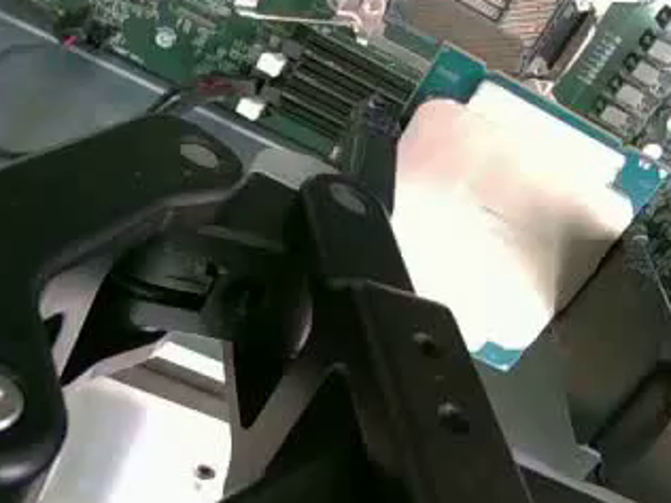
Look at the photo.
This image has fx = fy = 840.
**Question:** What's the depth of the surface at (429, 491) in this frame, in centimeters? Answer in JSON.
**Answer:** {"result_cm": 7.0}

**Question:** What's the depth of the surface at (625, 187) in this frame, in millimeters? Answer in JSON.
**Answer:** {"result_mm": 154}

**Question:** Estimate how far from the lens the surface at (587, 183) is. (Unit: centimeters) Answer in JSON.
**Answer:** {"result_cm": 15.4}

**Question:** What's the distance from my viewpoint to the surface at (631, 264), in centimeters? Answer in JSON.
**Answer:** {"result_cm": 14.8}

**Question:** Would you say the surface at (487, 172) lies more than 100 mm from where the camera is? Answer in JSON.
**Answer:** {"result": true}

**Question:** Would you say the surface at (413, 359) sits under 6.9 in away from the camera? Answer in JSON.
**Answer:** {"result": true}

